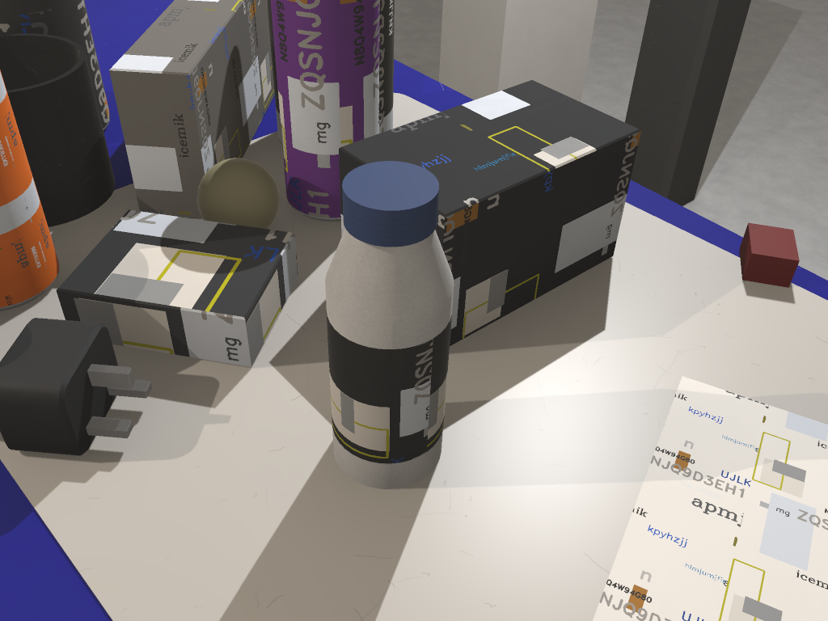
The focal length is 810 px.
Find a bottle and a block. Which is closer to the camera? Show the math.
Bottle: pixel (389, 327), depth ≈ 25.9 cm
Block: pixel (768, 255), depth ≈ 41.0 cm
Depths: 25.9 < 41.0
Answer: bottle
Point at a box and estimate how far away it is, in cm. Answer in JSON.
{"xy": [514, 192], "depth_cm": 34.6}
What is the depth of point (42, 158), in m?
0.418
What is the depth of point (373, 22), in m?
0.393
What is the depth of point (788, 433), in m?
0.339
